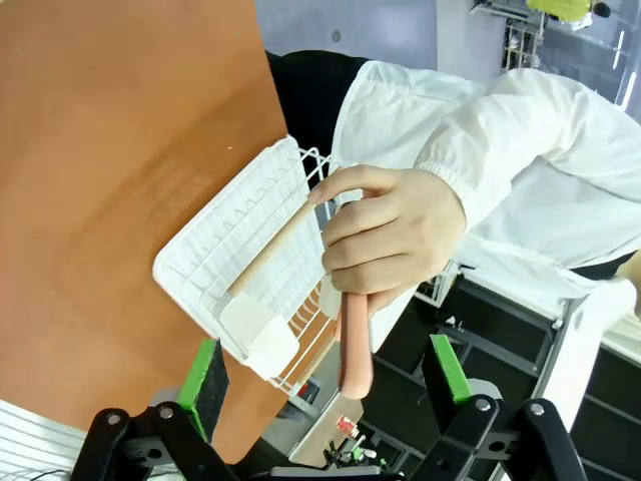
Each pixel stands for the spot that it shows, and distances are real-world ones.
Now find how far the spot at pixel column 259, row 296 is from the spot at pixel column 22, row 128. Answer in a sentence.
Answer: A straight line from the spot at pixel column 22, row 128 to the spot at pixel column 259, row 296 would be 53.7 cm long.
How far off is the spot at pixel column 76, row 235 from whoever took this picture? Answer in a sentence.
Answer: The camera sees the spot at pixel column 76, row 235 at a depth of 35.0 cm.
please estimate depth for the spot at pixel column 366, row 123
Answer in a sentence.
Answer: The spot at pixel column 366, row 123 is at a depth of 66.6 cm.
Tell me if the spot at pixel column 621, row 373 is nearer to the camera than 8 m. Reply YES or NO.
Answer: YES
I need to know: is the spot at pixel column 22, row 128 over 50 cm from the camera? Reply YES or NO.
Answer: NO
